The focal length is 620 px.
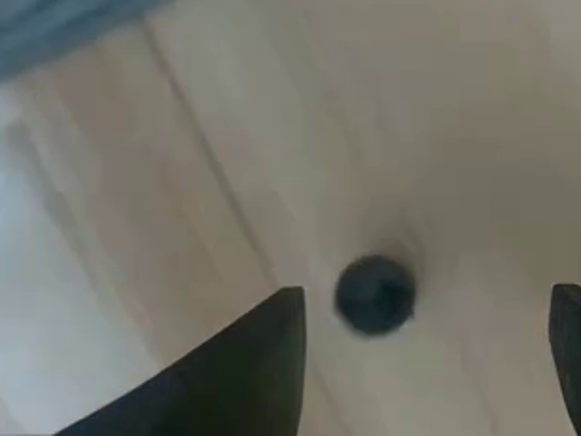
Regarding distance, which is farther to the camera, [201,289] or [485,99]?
[201,289]

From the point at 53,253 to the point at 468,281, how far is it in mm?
90

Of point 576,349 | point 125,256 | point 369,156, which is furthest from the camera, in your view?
point 125,256

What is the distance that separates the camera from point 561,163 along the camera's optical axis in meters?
0.106

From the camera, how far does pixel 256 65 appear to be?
11.7 centimetres

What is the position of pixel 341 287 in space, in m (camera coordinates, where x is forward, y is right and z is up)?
(0.122, 0.010, -0.014)

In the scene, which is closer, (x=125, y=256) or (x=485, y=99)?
(x=485, y=99)

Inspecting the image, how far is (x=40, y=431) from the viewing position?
0.529 feet

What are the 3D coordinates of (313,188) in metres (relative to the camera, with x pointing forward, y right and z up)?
(0.121, 0.005, 0.006)

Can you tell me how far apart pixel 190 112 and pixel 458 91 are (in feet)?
0.171

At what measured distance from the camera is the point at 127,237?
13.6cm

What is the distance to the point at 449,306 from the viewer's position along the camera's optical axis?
121mm

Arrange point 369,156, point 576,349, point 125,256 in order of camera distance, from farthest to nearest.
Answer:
point 125,256, point 369,156, point 576,349

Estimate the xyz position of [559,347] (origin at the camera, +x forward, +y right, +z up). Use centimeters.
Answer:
(9.8, 4.5, -2.2)

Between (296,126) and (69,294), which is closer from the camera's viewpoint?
(296,126)

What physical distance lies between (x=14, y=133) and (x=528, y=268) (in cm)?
10.9

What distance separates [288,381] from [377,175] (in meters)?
0.044

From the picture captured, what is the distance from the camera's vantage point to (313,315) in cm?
13.0

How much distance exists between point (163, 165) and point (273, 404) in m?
0.062

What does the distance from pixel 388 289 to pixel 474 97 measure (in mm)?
39

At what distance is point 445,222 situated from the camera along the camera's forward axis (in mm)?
116

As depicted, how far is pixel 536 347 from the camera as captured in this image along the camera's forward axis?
0.388ft

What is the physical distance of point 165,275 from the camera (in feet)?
0.449
